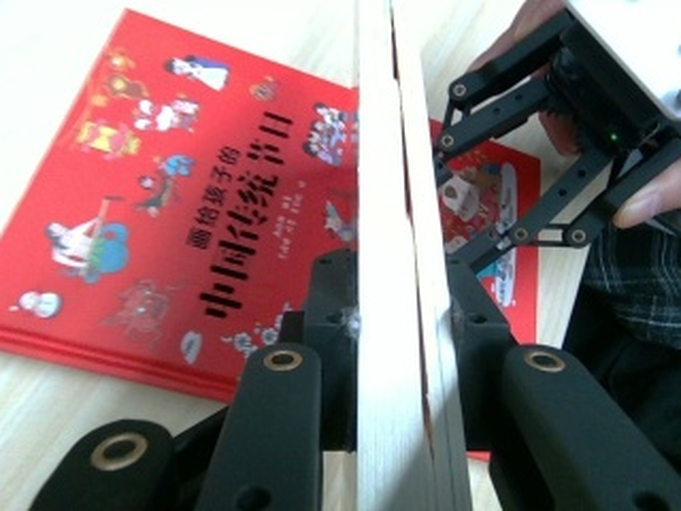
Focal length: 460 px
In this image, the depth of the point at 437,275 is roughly 9 centimetres.
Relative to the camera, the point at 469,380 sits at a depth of 8 centimetres.
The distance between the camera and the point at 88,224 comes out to 20 centimetres.
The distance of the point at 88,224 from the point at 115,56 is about 9 centimetres.
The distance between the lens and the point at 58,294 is 18 centimetres.
